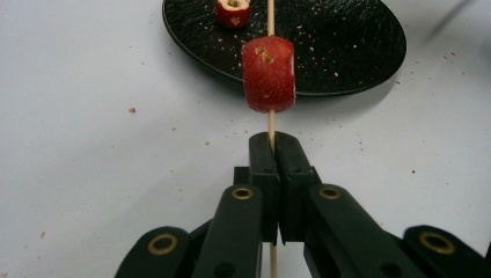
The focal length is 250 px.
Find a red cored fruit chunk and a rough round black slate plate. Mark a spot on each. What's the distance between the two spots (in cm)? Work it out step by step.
Red cored fruit chunk: at (268, 50), depth ≈ 7.9 cm
Rough round black slate plate: at (345, 33), depth ≈ 22.9 cm
Gap in the image plane ≈ 10.9 cm
Depth gap = 22.9 − 7.9 = 15.0 cm
Straight-line distance = √(gap in the image plane² + depth gap²) = √(10.9² + 15.0²) = 18.5 cm
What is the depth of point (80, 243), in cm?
12.0
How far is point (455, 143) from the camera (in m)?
0.181
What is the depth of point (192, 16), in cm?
20.9
